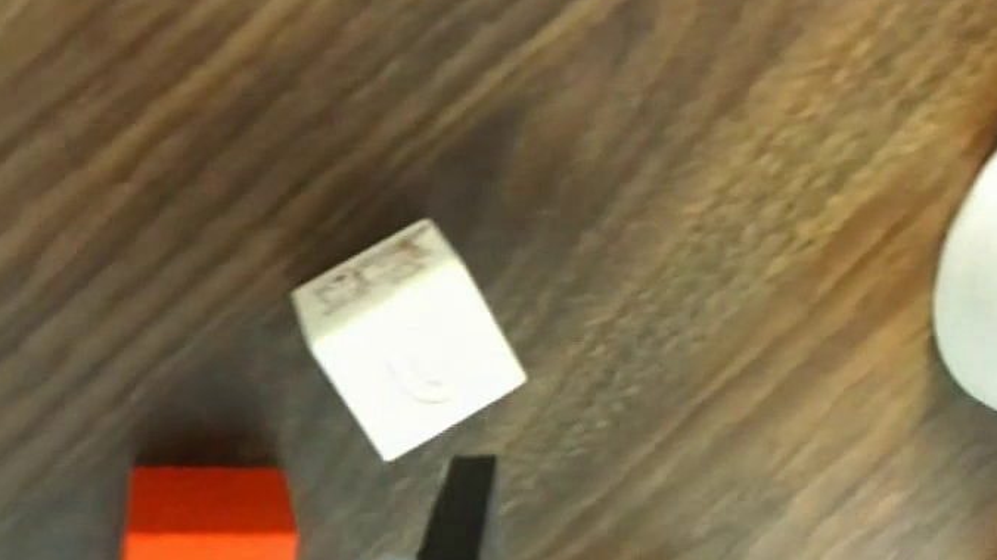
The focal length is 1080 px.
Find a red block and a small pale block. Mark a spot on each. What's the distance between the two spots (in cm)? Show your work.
Red block: pixel (208, 546), depth: about 19.5 cm
Small pale block: pixel (416, 350), depth: about 19.6 cm
Difference across the image: about 5.1 cm
Depth difference = 19.6 - 19.5 = 0.1 cm
Straight-line distance = sqrt(difference across the image^2 + depth difference^2) = sqrt(5.1^2 + 0.1^2) = 5.1 cm
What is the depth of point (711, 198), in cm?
23.8
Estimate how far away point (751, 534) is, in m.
0.275
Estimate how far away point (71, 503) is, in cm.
21.3
